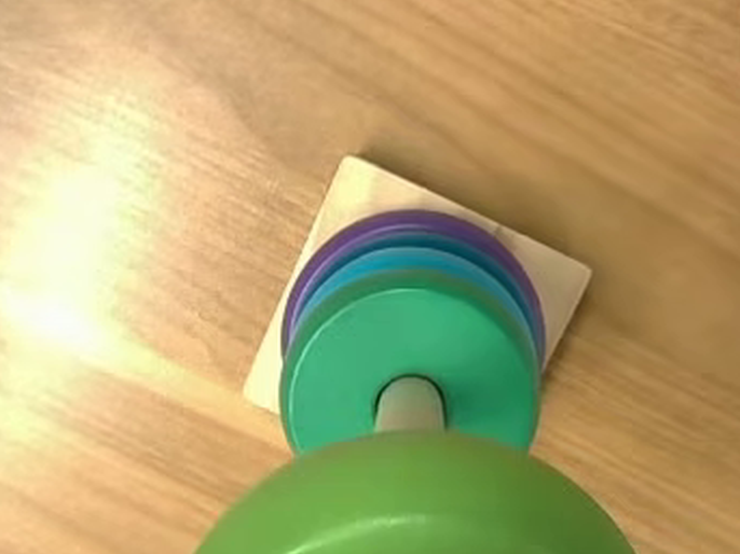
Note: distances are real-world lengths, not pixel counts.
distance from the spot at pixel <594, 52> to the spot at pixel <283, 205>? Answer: About 11.0 cm, straight-line.
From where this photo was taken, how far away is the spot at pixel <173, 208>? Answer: 28.0 cm from the camera.
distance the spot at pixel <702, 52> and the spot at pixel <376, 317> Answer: roughly 15.6 cm
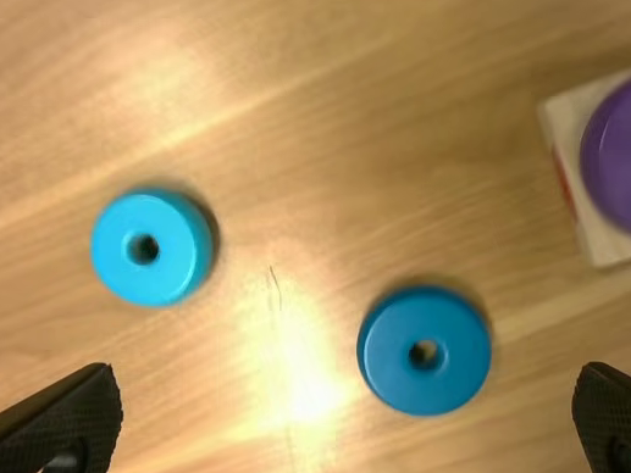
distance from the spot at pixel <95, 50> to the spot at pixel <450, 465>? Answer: About 29.7 cm, straight-line.
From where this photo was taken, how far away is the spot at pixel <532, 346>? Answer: 24.7 cm from the camera.
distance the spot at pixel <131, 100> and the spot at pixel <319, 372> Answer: roughly 17.9 cm
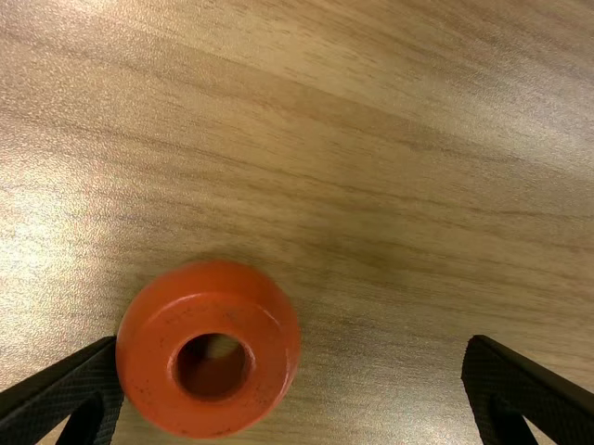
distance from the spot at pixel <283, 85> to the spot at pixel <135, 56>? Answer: About 3.4 cm, straight-line.
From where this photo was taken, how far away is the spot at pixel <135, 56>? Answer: 8.1 cm from the camera.
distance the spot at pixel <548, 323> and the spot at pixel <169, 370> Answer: roughly 12.0 cm
